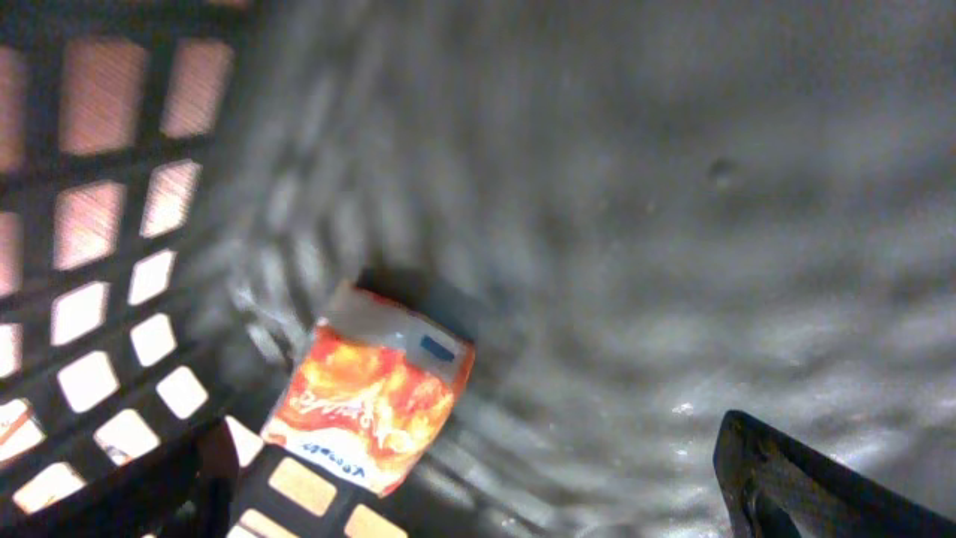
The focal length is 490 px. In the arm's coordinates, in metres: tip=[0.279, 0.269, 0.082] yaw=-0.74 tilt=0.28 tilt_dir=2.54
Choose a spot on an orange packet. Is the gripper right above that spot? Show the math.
Orange packet: at (380, 378)
Spot straight below the gripper: (533, 288)
Gap right in the image: about -0.044 m
Gap up in the image: about -0.029 m
Image right, in the arm's axes = (cos(yaw), sin(yaw)) = (cos(-0.74), sin(-0.74)) = (0.738, -0.674)
Image up, in the arm's axes = (-sin(yaw), cos(yaw)) = (0.674, 0.738)
Move = gap right * image right + gap up * image up = -0.044 * (0.738, -0.674) + (-0.029) * (0.674, 0.738) = (-0.052, 0.008) m
Goal = tip + move = (0.279, 0.269) + (-0.052, 0.008) = (0.227, 0.277) m
Length of the move = sqrt((-0.052)^2 + 0.008^2) = 0.053 m
Lined up (within 0.02 m)? 0.053 >= 0.02, so no
